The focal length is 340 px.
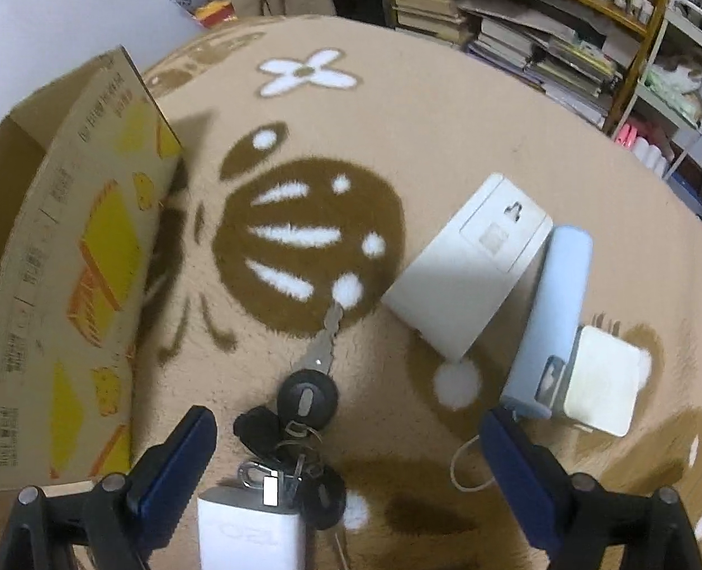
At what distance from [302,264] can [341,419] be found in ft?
0.28

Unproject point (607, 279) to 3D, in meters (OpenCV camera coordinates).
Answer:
(0.163, -0.008, 0.175)

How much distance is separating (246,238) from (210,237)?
0.99 inches

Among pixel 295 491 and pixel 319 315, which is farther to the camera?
pixel 319 315

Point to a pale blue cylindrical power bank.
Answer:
(550, 323)

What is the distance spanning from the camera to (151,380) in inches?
6.85

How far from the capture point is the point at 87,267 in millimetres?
141

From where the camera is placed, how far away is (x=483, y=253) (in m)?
0.17

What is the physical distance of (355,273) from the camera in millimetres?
187

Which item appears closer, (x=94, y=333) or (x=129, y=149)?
(x=94, y=333)

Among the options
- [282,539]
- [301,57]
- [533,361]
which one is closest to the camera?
[282,539]

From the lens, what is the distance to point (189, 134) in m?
0.25

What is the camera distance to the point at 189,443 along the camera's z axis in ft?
0.28

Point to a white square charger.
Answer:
(603, 379)

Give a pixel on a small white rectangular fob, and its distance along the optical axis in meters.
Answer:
[252,546], 0.118 meters

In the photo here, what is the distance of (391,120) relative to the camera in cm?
23.1

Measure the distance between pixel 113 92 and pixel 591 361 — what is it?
0.30 meters

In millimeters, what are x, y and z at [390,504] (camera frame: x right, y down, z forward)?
(20, 106, 142)

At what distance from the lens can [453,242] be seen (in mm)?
173

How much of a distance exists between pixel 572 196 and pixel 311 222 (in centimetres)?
18.0
